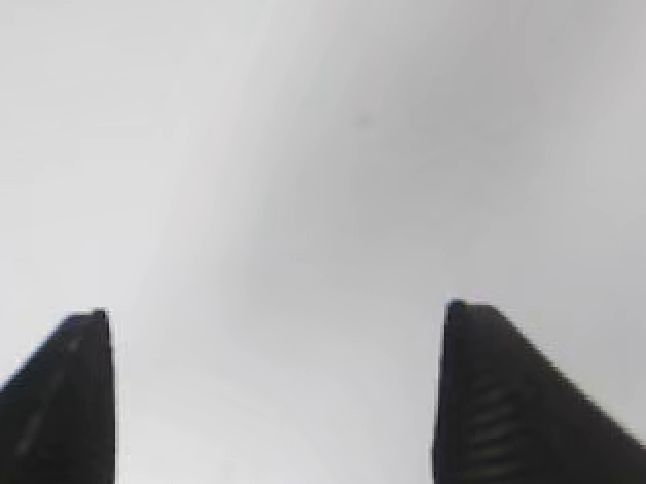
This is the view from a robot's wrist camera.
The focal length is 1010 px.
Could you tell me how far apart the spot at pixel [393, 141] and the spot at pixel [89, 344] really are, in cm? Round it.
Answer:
21 centimetres
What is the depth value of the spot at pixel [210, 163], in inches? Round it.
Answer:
12 inches
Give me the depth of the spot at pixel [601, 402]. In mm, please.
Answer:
300 millimetres
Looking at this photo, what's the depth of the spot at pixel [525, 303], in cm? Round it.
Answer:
30 centimetres
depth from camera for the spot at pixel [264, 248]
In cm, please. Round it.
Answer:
30 centimetres
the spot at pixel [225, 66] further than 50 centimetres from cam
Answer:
nope
